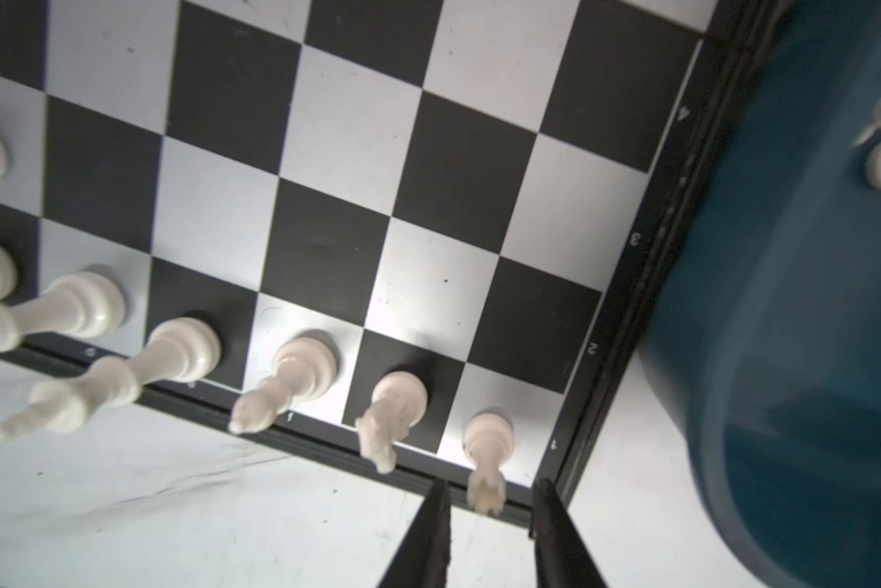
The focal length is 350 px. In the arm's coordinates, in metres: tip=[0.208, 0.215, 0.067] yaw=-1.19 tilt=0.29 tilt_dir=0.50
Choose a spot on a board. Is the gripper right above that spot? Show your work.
Board: at (394, 176)
Spot straight below the gripper: (485, 486)
Gap right in the picture ≈ -0.028 m
Gap up in the picture ≈ 0.081 m
Picture right, in the arm's axes = (cos(yaw), sin(yaw)) = (cos(-1.19), sin(-1.19)) = (0.372, -0.928)
Picture up, in the arm's axes = (-sin(yaw), cos(yaw)) = (0.928, 0.372)
Move = gap right · picture right + gap up · picture up = -0.028 · (0.372, -0.928) + 0.081 · (0.928, 0.372) = (0.065, 0.056) m
Goal = tip + move = (0.208, 0.215) + (0.065, 0.056) = (0.273, 0.271) m
Length of the move = √(0.065² + 0.056²) = 0.086 m
Lined up (within 0.02 m)? 0.086 ≥ 0.02, so no
